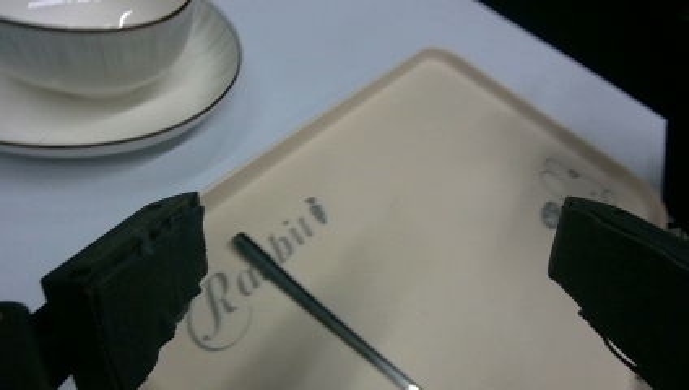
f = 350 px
Question: How far into the scene is point [39, 137], counting from the camera?
Answer: That's 18.2 cm.

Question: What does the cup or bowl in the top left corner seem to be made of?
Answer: It seems to be made of glazed ceramic.

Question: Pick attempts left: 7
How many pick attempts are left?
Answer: There are 7 pick attempts left.

Question: Which sits closer to the camera, the tray at [439, 153] or the spoon handle at [320, 312], in this frame?
Answer: That would be the spoon handle.

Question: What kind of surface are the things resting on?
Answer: They are resting on a plain, pale white or bluish-white surface.

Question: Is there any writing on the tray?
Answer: Yes, the word "Rabbit" is printed on it.

